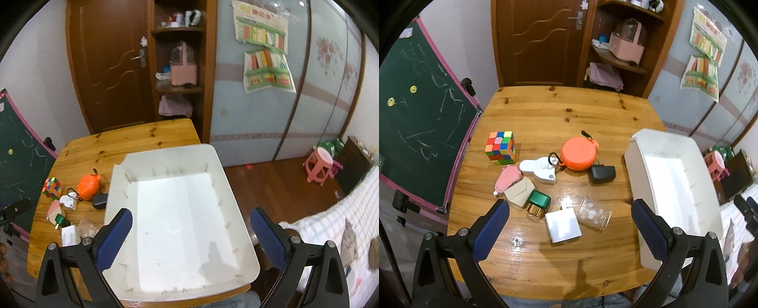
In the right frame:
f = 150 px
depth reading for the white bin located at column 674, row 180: 337 millimetres
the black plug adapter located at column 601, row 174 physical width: 44 millimetres
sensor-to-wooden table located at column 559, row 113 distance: 430 millimetres
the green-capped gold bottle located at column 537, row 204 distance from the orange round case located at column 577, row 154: 129 millimetres
